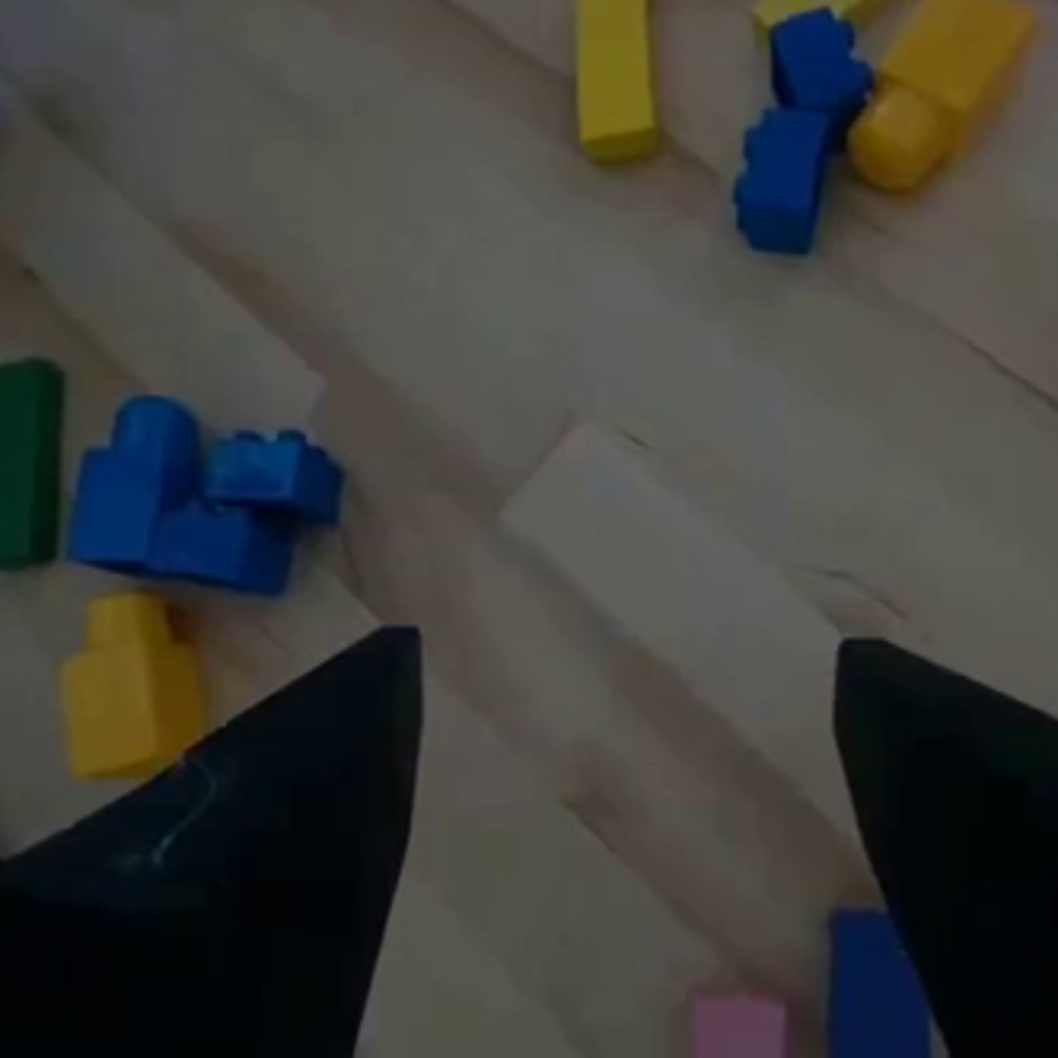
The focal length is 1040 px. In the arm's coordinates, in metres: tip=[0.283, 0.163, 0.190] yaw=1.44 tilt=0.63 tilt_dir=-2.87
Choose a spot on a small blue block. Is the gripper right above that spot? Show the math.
Small blue block: at (775, 192)
Where the gripper would land: (775, 697)
Gap right in the picture ≈ 0.009 m
Gap up in the picture ≈ 0.146 m
Picture right, in the arm's axes = (cos(yaw), sin(yaw)) = (cos(1.44), sin(1.44)) = (0.130, 0.991)
Picture up, in the arm's axes = (-sin(yaw), cos(yaw)) = (-0.991, 0.130)
Move = gap right × picture right + gap up × picture up = 0.009 × (0.130, 0.991) + 0.146 × (-0.991, 0.130) = (-0.144, 0.028) m
Goal = tip + move = (0.283, 0.163) + (-0.144, 0.028) = (0.139, 0.191) m
Length of the move = √((-0.144)² + 0.028²) = 0.147 m
Lined up (within 0.02 m)? 0.147 ≥ 0.02, so no
